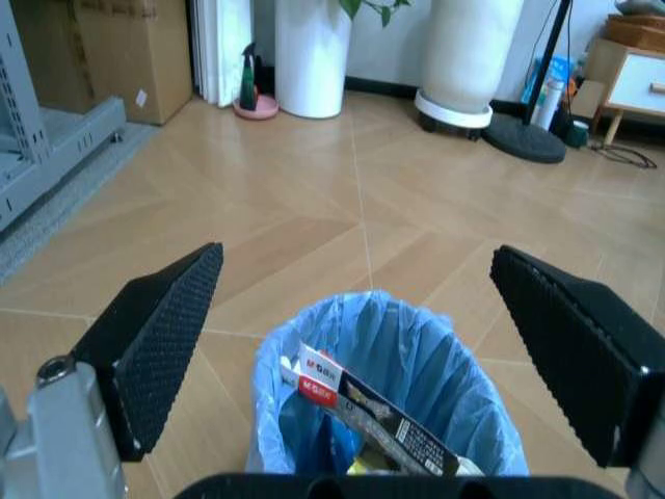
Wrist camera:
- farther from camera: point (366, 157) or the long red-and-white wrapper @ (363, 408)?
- point (366, 157)
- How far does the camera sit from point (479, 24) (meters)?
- 1.450 meters
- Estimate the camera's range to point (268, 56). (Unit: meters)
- 1.948 meters
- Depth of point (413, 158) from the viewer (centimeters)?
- 146.5 centimeters
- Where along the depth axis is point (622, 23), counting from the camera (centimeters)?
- 180.7 centimeters
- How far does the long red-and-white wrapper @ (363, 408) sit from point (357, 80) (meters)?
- 1.969 meters
